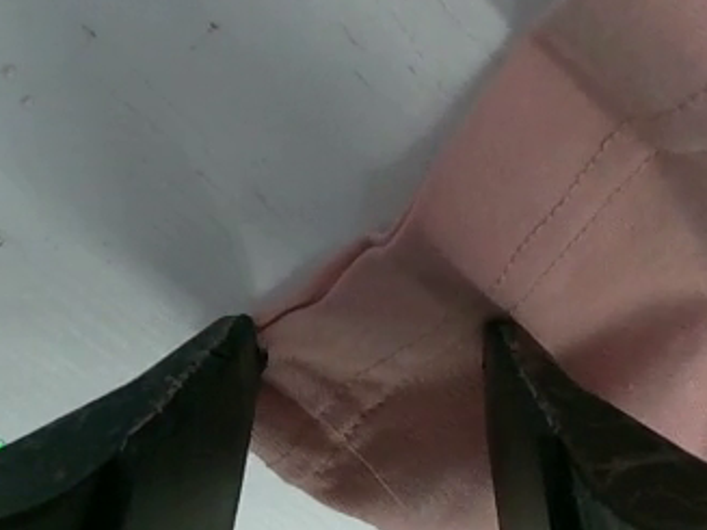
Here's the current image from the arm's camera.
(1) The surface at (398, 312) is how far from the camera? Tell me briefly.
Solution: Around 0.145 metres.
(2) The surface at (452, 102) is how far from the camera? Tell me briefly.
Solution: Around 0.123 metres.
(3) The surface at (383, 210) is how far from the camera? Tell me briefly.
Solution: Around 0.137 metres.
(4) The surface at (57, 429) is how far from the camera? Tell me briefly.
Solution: Around 0.097 metres.
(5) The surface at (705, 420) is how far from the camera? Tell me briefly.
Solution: Around 0.146 metres.
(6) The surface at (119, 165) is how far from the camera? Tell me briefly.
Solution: Around 0.138 metres.
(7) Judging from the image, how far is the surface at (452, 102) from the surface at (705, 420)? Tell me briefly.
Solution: Roughly 0.073 metres in a straight line.
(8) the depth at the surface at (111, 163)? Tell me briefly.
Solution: Roughly 0.138 metres.
